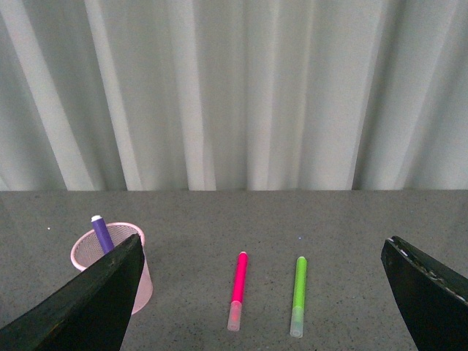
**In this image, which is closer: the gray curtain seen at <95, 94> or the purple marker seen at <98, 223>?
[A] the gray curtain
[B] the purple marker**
[B] the purple marker

